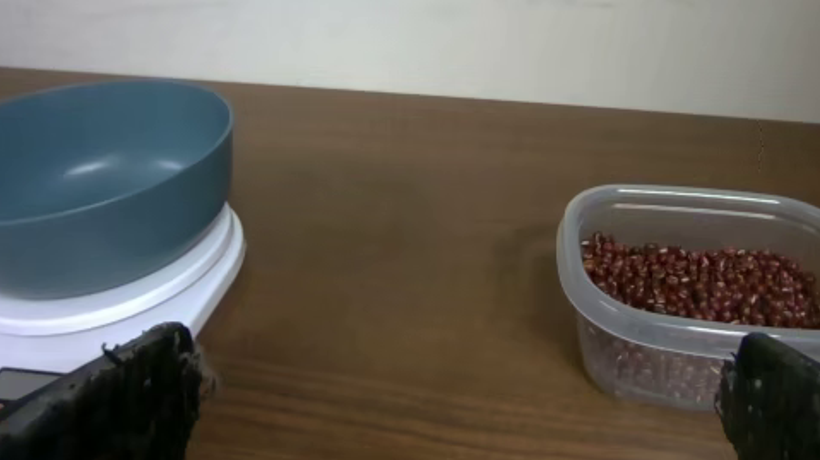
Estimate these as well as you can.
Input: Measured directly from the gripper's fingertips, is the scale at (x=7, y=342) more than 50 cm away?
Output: No.
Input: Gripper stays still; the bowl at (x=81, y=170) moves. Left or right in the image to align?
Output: right
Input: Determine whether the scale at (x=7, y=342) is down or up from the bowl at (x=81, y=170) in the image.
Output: down
